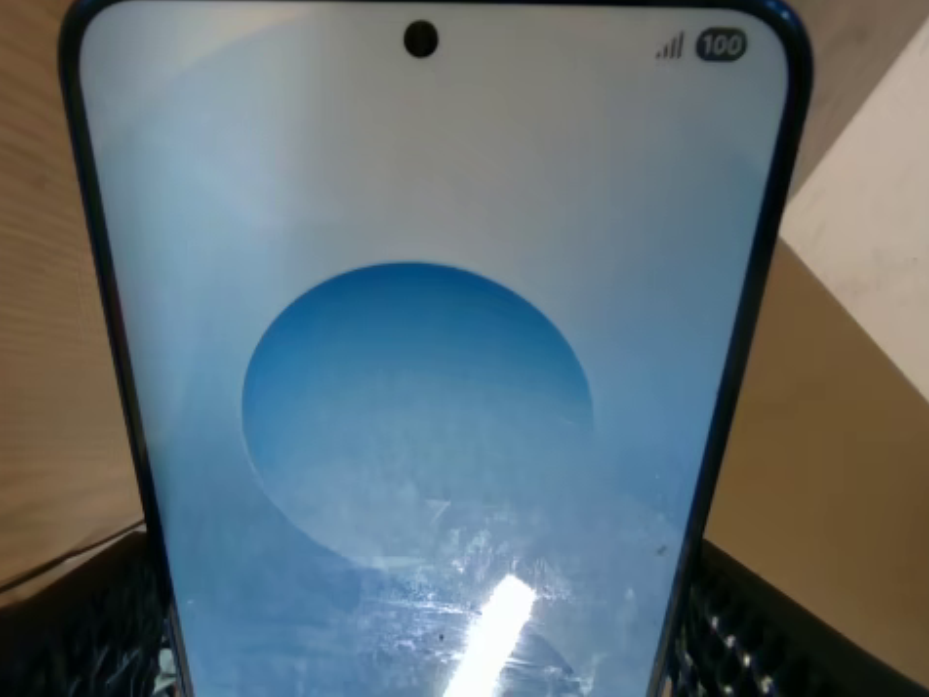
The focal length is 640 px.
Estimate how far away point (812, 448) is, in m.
0.796
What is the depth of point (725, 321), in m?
0.071
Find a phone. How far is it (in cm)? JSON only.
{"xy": [434, 198], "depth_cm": 6.7}
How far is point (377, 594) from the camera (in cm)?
8.9
